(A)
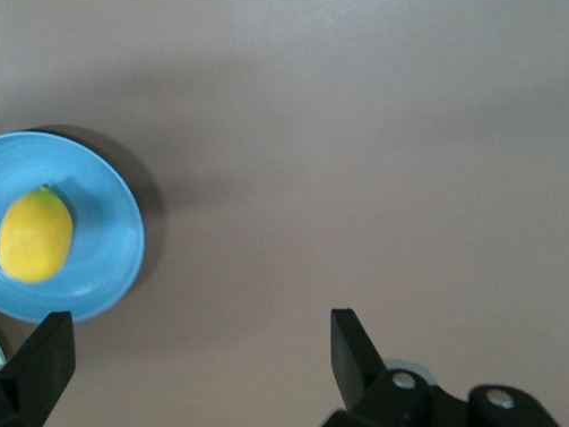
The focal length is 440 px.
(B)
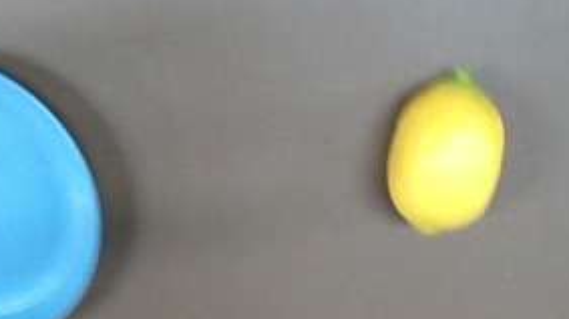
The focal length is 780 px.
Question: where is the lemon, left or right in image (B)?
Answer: right

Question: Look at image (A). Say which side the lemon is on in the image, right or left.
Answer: left

